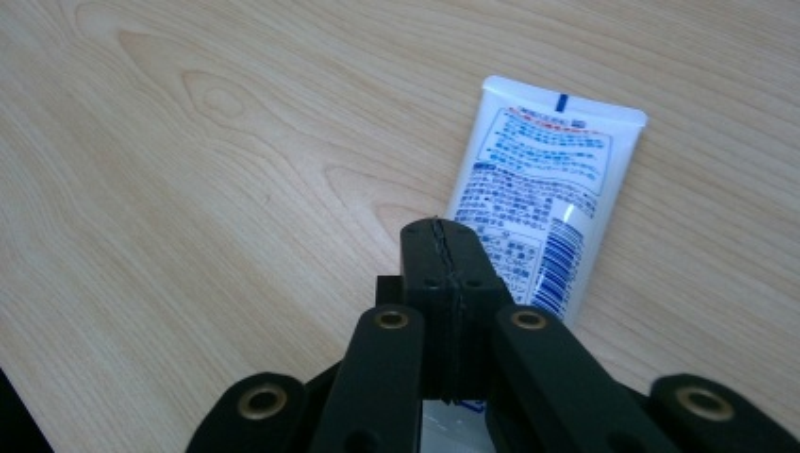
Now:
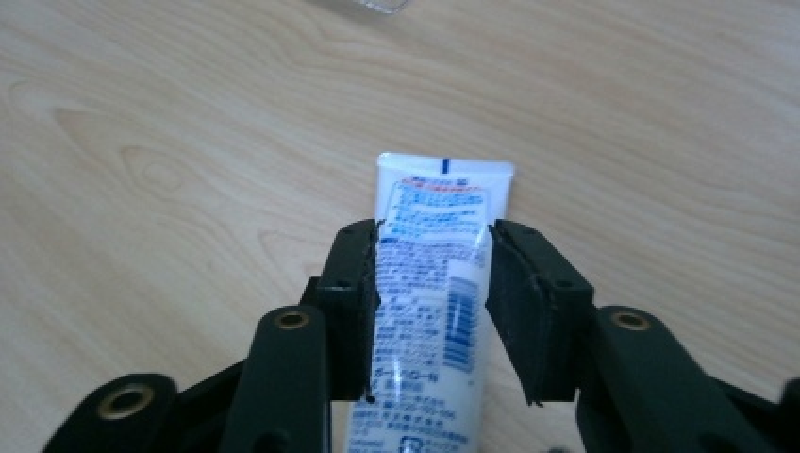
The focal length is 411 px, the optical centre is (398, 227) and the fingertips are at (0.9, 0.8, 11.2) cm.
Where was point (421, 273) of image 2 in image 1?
[518, 206]
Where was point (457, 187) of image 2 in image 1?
[572, 128]
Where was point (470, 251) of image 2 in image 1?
[581, 196]
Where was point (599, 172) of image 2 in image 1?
[734, 120]
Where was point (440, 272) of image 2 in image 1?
[541, 210]
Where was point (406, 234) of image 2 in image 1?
[506, 164]
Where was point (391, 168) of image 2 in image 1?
[497, 94]
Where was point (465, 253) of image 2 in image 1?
[574, 197]
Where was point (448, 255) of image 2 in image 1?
[553, 194]
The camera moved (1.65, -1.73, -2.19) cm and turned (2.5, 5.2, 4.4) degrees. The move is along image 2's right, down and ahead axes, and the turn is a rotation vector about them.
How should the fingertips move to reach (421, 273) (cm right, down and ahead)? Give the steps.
Same point in image 1: (518, 206)
Lens distortion: small
With the camera's turn undone = (518, 206) rotated by (-2.5, -5.2, -4.4) degrees = (477, 217)
Disparity in x = 477 - 421 = 56 px
Pixels from centre = 477 - 398 = 79 px
Depth = (focal length · move right - pixels from centre · move ahead) / disparity = (411 · 1.65 - 79 · (-2.19)) / 56 = (678.15 - (-173.01)) / 56 = 851.16 / 56 = 15.2 cm
Right of the camera = (x - centre x) · depth / focal length = (421 - 398) · 15.2 / 411 = 0.9 cm
Down from the camera = (y - centre y) · depth / focal length = (273 - 227) · 15.2 / 411 = 1.7 cm
Offset = (right, down, depth) - fingertips = (0.9, 1.7, 15.2) - (0.9, 0.8, 11.2) = (0.0, 0.9, 4.0) cm
Between the fingers? no
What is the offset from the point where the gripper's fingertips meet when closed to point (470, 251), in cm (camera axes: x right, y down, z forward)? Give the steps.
Same point in image 1: (581, 196)
Lens distortion: small
With the camera's turn undone = (581, 196) rotated by (-2.5, -5.2, -4.4) degrees = (535, 203)
Disparity in x = 535 - 470 = 65 px
Pixels from centre = 535 - 398 = 137 px
Depth = (focal length · move right - pixels from centre · move ahead) / disparity = (411 · 1.65 - 137 · (-2.19)) / 65 = (678.15 - (-300.03)) / 65 = 978.18 / 65 = 15.0 cm
Right of the camera = (x - centre x) · depth / focal length = (470 - 398) · 15.0 / 411 = 2.6 cm
Down from the camera = (y - centre y) · depth / focal length = (251 - 227) · 15.0 / 411 = 0.9 cm
Offset = (right, down, depth) - fingertips = (2.6, 0.9, 15.0) - (0.9, 0.8, 11.2) = (1.7, 0.1, 3.8) cm
Between the fingers? no
